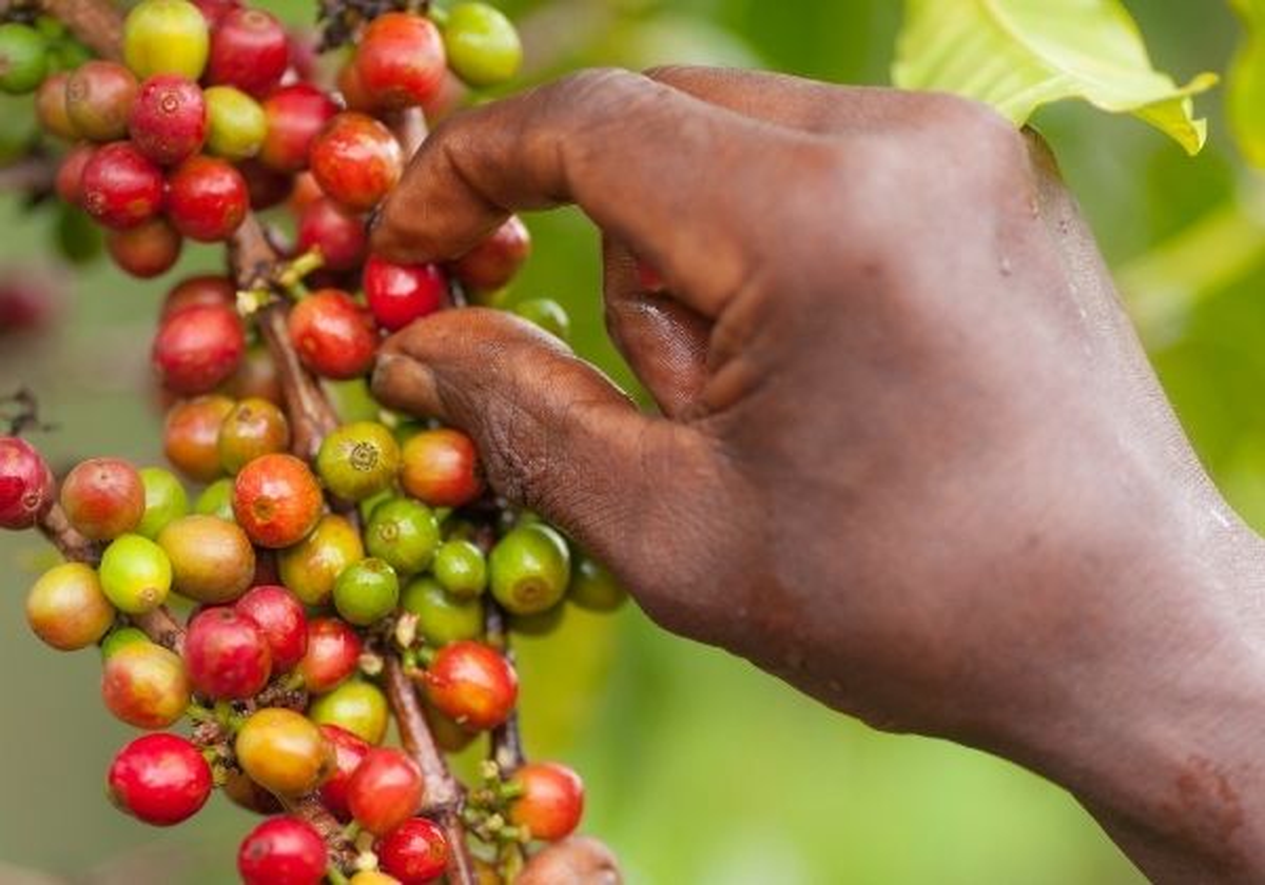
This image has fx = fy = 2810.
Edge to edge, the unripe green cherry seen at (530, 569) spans 1.2 centimeters.
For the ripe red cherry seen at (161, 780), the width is 1.4 centimeters.
